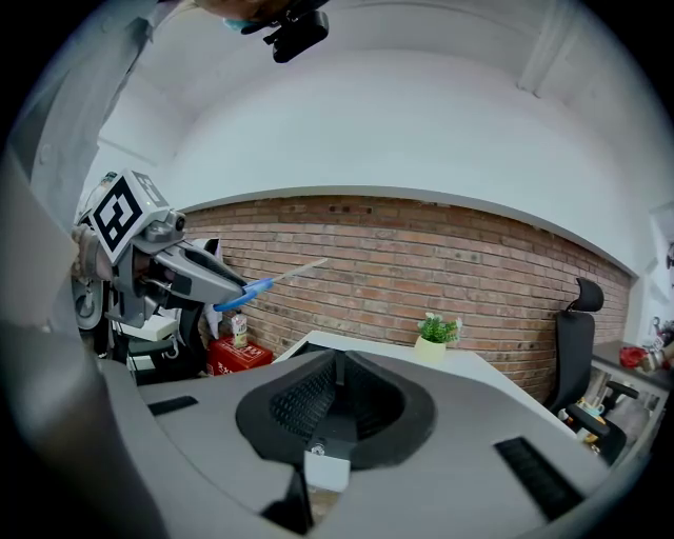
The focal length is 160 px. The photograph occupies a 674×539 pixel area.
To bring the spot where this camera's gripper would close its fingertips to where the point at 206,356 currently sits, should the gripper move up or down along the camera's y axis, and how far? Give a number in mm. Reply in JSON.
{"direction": "down", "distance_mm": 513}

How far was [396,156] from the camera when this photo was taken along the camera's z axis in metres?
0.634

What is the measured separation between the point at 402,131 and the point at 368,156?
0.838 ft

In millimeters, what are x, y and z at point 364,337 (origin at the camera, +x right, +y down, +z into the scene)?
(125, 338, 756)

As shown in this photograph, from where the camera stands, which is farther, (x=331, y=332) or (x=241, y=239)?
(x=241, y=239)

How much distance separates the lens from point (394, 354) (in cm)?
60.4

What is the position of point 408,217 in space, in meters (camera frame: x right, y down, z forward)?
(0.346, -0.270, 0.747)

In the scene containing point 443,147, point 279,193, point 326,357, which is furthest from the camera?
point 279,193

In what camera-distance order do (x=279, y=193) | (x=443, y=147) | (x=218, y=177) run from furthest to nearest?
(x=218, y=177)
(x=279, y=193)
(x=443, y=147)

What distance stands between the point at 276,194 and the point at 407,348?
3.535 ft

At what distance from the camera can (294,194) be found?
0.828 metres

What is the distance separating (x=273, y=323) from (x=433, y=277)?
92.3 cm

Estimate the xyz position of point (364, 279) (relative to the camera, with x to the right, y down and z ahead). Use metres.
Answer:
(0.124, 0.046, 0.777)

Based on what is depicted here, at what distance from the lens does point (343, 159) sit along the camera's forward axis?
27.31 inches

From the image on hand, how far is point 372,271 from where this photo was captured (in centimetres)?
77.2

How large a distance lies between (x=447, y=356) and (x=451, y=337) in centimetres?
14.1

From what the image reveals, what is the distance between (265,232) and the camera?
0.944m

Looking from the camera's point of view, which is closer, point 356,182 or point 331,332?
point 356,182

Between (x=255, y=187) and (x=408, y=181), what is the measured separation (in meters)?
0.838

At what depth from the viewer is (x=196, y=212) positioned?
119.3 centimetres

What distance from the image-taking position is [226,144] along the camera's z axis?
944mm

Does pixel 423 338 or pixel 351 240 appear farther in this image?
pixel 351 240

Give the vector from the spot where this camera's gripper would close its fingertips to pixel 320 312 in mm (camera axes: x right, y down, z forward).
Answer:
(-96, 170, 715)

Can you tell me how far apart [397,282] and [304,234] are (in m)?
0.563

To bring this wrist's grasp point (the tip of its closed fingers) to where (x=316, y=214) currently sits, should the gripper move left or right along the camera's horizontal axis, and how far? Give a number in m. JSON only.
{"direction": "left", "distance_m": 0.127}

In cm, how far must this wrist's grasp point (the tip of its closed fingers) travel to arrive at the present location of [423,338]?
64.8

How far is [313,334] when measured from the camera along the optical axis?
742 millimetres
